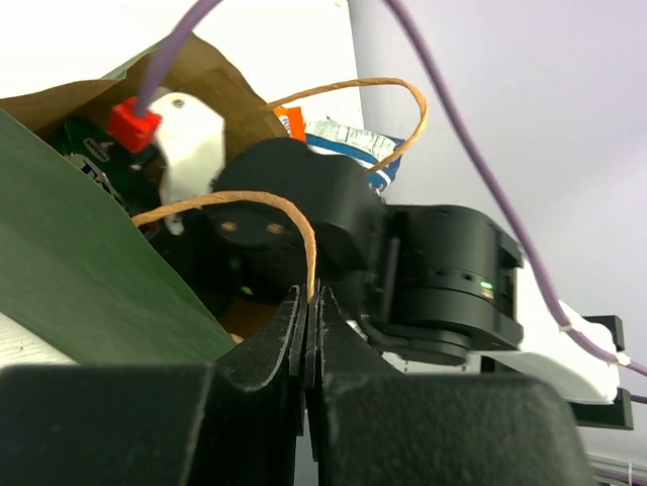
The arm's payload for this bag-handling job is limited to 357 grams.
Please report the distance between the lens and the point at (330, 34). Around 32.6 inches.
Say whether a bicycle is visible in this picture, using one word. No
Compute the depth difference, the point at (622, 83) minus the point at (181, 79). 17.6 inches, approximately.
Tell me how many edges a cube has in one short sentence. A cube has twelve edges.
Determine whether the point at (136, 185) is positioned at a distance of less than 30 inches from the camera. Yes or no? yes
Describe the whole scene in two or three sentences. A green paper bag with a brown inside and twisted tan handles stands open on a white surface, with dark gripper fingers at the bottom of the view. A black and white robot arm reaches into the bag from the right, and a purple cable with a red connector loops across the view. A blue-and-white packet and something orange are visible by the bag.
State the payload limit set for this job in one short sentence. The payload limit is 357 grams.
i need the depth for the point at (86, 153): I'd say 10.0 inches.
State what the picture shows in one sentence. The picture shows a black and white robot arm reaching into an open green paper bag, seen from above a dark gripper.
